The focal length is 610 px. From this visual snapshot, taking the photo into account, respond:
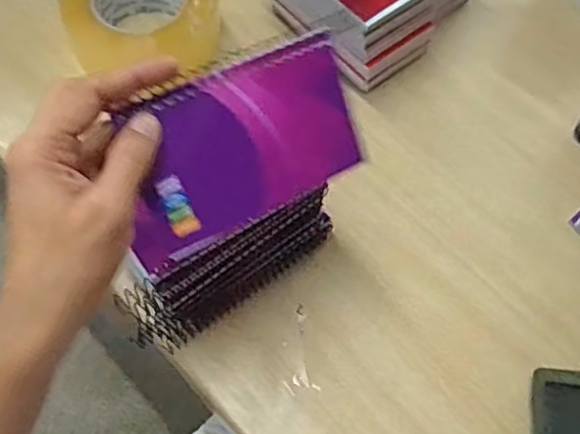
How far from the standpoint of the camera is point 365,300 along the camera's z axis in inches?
18.21

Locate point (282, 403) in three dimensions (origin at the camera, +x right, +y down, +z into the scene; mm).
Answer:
(-5, 129, 420)

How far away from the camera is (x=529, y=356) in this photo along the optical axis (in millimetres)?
447

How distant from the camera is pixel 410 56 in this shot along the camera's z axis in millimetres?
576

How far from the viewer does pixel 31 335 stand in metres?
0.26

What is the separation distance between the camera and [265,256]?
43.4 cm

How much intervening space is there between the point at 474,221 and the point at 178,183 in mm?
279

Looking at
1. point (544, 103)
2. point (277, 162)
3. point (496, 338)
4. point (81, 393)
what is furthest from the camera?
point (81, 393)

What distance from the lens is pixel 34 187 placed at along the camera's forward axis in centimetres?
26.3

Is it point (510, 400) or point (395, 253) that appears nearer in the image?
point (510, 400)

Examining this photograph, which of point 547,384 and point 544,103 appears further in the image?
point 544,103

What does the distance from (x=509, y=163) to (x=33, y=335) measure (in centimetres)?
41.8

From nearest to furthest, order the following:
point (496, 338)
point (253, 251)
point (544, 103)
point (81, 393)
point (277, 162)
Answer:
point (277, 162), point (253, 251), point (496, 338), point (544, 103), point (81, 393)

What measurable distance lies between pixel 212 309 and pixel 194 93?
18.3 centimetres

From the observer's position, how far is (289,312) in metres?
0.45

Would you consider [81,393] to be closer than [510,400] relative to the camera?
No

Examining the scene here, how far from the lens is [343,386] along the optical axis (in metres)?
0.43

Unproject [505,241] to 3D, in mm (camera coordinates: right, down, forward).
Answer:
(171, 20, 491)

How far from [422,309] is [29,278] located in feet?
0.97

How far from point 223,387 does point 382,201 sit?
7.55 inches

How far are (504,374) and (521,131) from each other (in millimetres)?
229

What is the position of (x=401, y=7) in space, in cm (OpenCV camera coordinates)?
(8.8, -16.5, 48.7)

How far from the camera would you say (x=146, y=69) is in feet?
0.94
